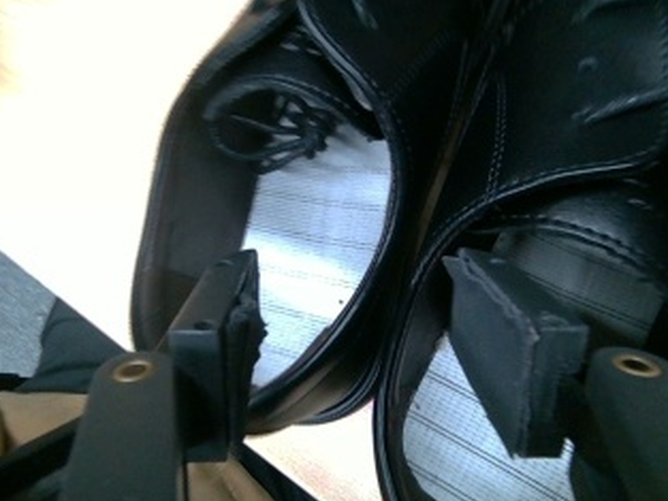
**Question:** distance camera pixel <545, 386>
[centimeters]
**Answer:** 7.4

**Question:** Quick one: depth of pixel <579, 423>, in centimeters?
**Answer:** 7.1

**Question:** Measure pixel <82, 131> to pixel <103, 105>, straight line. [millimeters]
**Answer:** 20

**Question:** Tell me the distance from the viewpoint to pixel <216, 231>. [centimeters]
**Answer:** 20.4

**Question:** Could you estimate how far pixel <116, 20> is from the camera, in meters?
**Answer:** 0.262

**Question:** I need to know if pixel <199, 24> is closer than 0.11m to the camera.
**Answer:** No.

